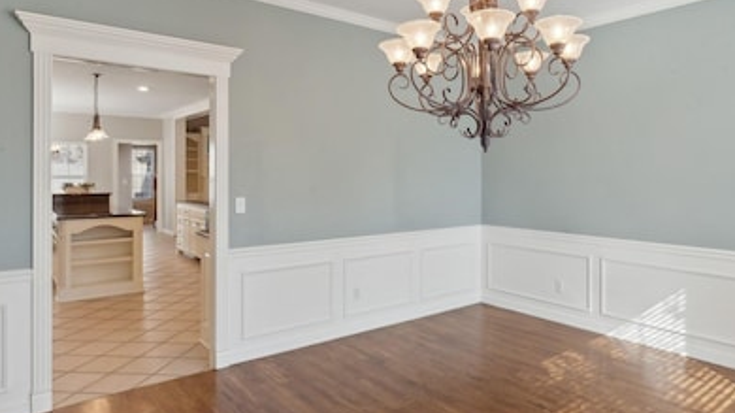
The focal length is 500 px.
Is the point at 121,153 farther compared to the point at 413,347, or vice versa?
the point at 121,153

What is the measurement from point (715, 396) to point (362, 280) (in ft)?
8.99

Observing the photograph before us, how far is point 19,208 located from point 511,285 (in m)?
4.08

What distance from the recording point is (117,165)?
1110 cm

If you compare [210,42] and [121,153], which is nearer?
[210,42]

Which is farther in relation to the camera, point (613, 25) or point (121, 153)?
point (121, 153)

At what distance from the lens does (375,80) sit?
450 cm

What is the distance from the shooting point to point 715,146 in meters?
3.46

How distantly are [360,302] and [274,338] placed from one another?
83cm

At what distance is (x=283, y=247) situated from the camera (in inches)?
160

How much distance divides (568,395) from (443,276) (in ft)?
6.70

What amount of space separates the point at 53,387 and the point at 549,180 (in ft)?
13.7

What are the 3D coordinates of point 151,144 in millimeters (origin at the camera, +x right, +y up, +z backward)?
(-4587, 1378, -11179)

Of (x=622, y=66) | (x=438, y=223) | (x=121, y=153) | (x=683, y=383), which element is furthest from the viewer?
(x=121, y=153)

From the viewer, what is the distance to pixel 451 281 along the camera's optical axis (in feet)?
16.8

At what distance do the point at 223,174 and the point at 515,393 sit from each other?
251cm

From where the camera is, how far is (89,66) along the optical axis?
6118 millimetres

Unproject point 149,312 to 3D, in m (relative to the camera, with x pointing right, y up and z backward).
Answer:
(-2.19, -1.06, -5.42)

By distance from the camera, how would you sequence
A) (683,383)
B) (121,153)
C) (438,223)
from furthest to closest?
(121,153)
(438,223)
(683,383)

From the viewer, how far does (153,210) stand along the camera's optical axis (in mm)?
13040

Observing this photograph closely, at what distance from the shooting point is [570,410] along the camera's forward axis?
2.94 m

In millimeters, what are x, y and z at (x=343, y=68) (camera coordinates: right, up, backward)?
(-186, 1206, -4301)

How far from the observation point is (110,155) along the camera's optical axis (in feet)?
36.2
